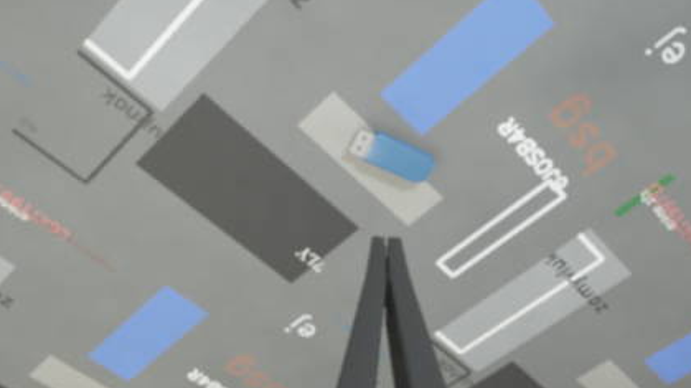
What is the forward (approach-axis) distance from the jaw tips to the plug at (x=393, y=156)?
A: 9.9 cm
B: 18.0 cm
A
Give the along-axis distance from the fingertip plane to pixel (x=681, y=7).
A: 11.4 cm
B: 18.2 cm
A
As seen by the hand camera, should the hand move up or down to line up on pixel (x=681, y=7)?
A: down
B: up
B
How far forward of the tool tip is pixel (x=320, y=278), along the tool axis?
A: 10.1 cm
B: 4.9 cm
A
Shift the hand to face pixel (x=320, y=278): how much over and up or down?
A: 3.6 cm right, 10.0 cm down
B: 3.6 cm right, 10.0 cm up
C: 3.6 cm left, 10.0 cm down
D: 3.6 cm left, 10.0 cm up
C
